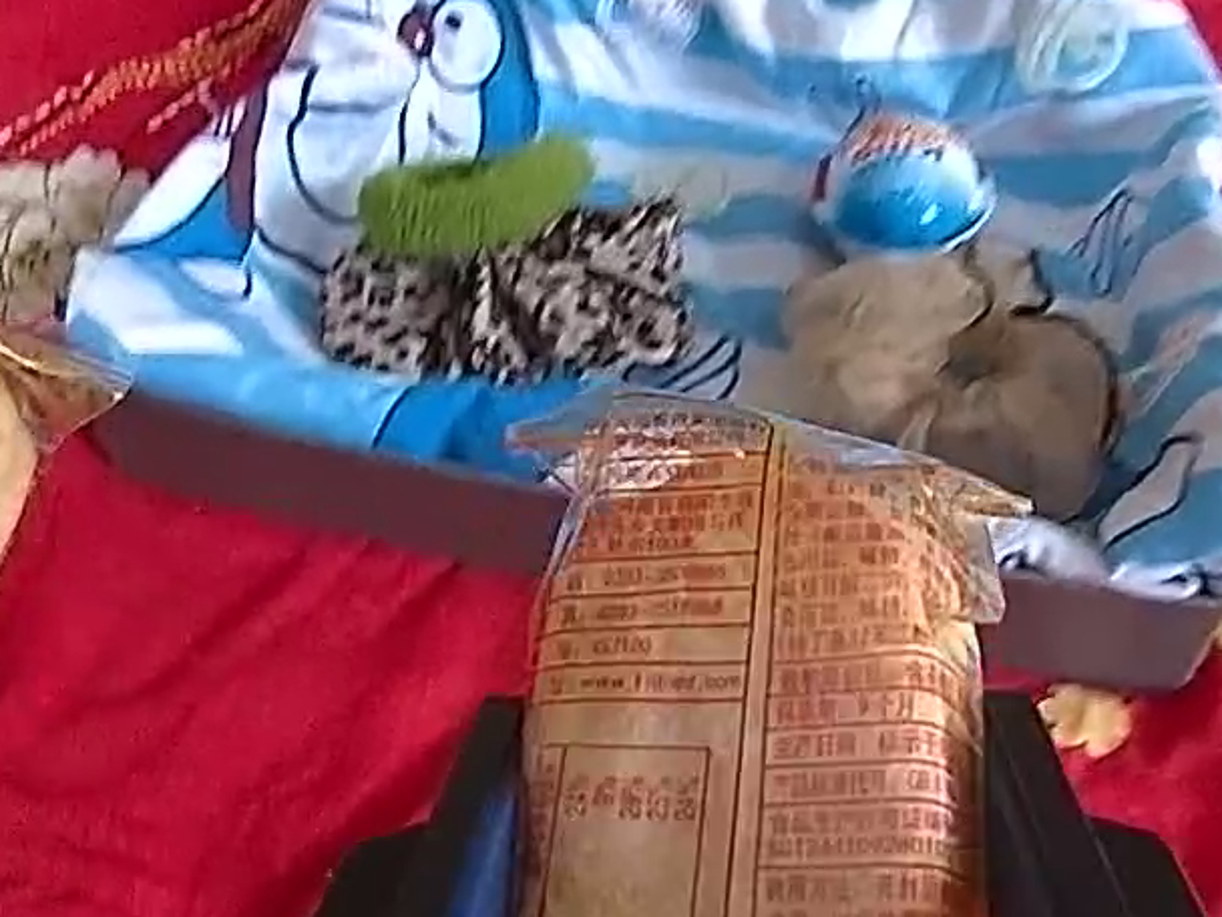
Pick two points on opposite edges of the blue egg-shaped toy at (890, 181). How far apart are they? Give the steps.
Real size ≈ 4.9 cm
Edge pixels: (817, 181), (987, 181)
Size in pixels = 987 − 817 = 170 px
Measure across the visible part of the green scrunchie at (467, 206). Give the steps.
Real size ≈ 6.7 cm
Edge pixels: (361, 226), (590, 179)
Size in pixels = √((590 − 361)² + (226 − 179)²) = 234 px
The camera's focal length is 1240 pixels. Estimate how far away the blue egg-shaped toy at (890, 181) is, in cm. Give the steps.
Distance from the camera = focal length × real size / size in pixels = 1240 × 4.9 / 170 = 35.7 cm
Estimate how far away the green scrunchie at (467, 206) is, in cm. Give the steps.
Distance from the camera = focal length × real size / size in pixels = 1240 × 6.7 / 234 = 35.5 cm
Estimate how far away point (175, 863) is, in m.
0.24
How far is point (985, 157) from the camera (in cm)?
41.1
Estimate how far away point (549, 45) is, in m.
0.43
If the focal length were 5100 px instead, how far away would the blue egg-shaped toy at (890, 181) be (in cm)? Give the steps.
Distance from the camera = focal length × real size / size in pixels = 5100 × 4.9 / 170 = 147.0 cm
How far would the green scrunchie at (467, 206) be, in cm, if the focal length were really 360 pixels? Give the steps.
Distance from the camera = focal length × real size / size in pixels = 360 × 6.7 / 234 = 10.3 cm
